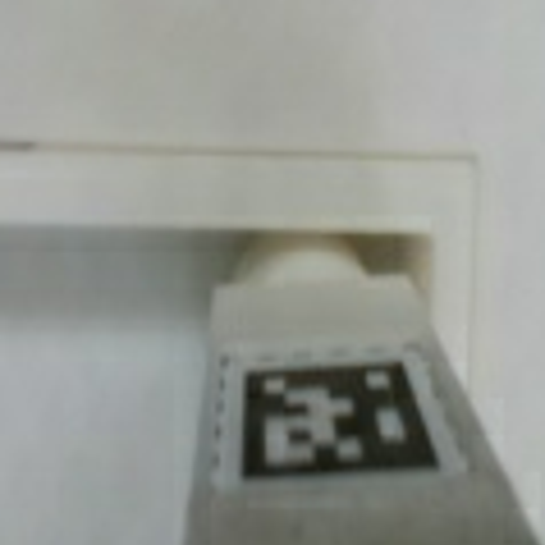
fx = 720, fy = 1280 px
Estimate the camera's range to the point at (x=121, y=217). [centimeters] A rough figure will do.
Somewhere near 12 cm.
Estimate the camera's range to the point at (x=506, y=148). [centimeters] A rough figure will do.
Somewhere near 12 cm.
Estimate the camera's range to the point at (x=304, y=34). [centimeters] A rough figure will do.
Somewhere near 11 cm.
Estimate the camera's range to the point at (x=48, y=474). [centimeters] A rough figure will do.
Somewhere near 15 cm.
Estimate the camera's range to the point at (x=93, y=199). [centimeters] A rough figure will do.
Somewhere near 12 cm.
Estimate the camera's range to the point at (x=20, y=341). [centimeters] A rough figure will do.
Somewhere near 14 cm.
